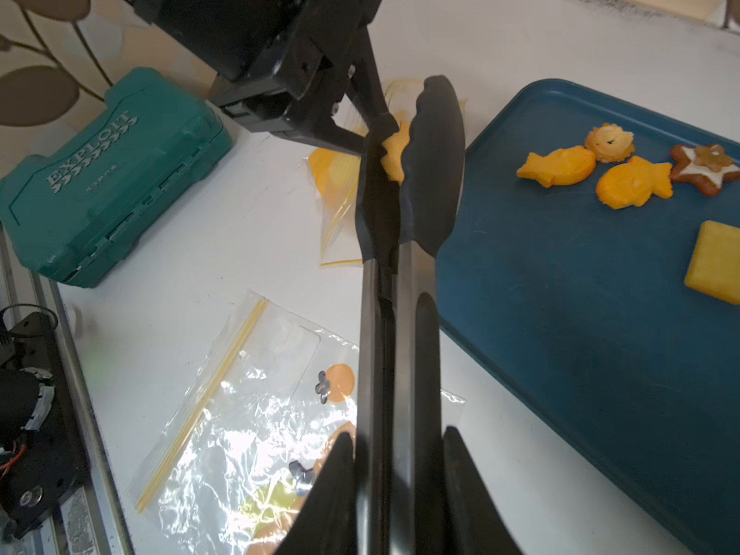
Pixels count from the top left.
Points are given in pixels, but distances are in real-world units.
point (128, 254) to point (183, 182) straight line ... 10.4 centimetres
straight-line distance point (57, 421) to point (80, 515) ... 8.3 centimetres
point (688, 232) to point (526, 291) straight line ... 13.3 centimetres
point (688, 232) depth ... 22.8 centimetres
